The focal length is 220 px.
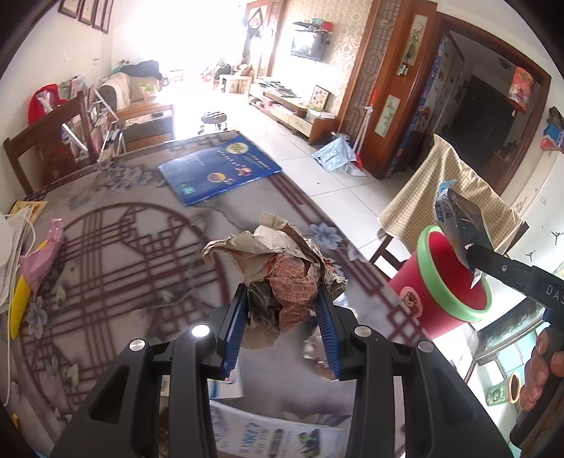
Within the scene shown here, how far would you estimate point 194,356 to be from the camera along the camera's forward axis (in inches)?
2.45

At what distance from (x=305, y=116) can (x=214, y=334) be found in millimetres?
2854

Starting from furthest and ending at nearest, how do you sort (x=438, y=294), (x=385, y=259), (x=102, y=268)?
(x=385, y=259)
(x=438, y=294)
(x=102, y=268)

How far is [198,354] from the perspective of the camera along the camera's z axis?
0.065m

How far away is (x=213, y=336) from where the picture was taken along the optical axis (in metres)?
0.075

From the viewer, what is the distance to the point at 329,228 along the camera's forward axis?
416 mm

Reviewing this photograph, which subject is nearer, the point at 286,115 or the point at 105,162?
the point at 105,162

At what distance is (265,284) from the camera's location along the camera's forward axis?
0.113 m

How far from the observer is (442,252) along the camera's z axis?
1.492ft

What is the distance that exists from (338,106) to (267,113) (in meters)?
1.191

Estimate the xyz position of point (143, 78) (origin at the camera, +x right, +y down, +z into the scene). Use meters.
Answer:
(-1.941, -2.224, 1.933)

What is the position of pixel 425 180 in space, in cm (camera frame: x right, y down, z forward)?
(46.8, -18.6, 57.9)

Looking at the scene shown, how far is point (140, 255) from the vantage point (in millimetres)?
295

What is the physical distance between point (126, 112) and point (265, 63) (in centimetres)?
294.2

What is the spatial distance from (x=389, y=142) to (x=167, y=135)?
221.3cm

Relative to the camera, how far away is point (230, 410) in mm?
152

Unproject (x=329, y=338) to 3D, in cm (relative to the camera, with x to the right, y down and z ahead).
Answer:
(2.0, 4.2, 8.2)

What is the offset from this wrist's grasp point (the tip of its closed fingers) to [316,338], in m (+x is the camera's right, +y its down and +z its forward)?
(0.038, 0.077, 0.090)

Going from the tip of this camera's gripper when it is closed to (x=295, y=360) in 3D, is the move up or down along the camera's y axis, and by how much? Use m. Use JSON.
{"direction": "down", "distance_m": 0.122}

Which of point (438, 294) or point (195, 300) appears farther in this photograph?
point (438, 294)

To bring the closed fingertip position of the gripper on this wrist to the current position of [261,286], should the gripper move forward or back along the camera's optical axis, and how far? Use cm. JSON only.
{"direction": "back", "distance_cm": 1.8}

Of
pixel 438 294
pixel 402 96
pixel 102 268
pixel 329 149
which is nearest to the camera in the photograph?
pixel 102 268

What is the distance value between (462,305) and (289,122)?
112.89 inches

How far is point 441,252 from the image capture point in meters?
0.457

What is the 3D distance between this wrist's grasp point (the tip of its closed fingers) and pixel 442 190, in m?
0.145

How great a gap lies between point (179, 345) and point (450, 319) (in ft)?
1.432

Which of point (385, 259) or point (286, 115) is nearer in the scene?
point (385, 259)
